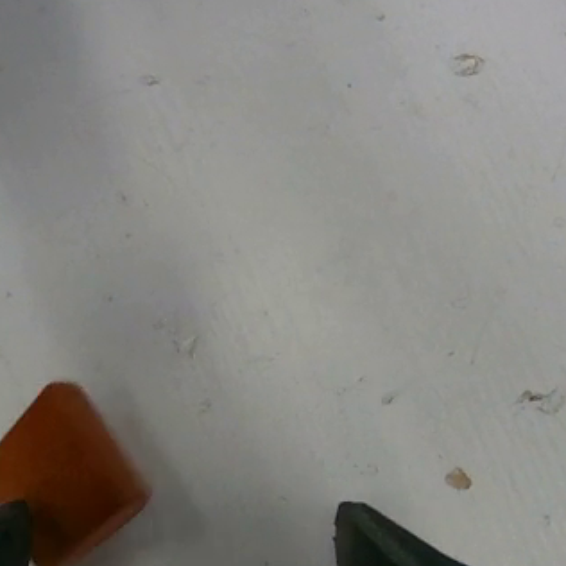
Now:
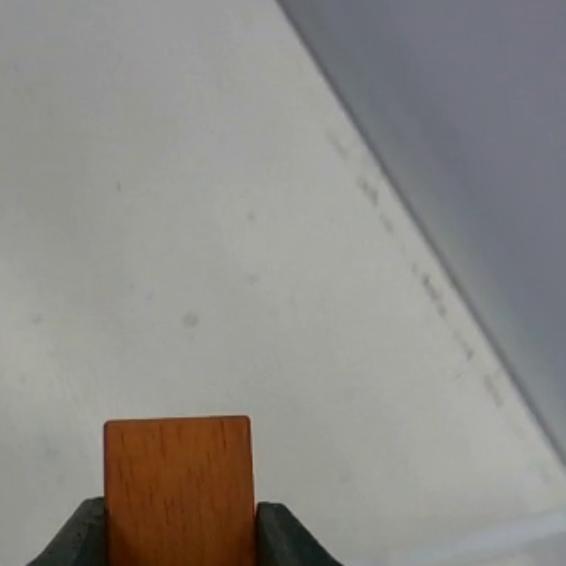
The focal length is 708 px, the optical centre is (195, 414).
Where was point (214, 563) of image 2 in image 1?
moved
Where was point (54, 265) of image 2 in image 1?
out of view
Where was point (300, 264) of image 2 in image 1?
out of view
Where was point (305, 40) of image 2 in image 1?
out of view
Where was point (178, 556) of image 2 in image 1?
moved
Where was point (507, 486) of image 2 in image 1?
out of view
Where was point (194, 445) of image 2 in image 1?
moved
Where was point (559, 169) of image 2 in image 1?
out of view
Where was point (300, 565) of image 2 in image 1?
on the gripper
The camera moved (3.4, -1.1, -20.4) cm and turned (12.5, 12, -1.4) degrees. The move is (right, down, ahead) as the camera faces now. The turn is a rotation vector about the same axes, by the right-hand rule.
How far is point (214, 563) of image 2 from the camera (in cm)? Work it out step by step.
Match in image 1: it moved, so can't triangulate
Estimated depth ≈ 14.3 cm
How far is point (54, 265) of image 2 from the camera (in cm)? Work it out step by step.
Match in image 1: out of view, so can't triangulate
Estimated depth ≈ 42.3 cm
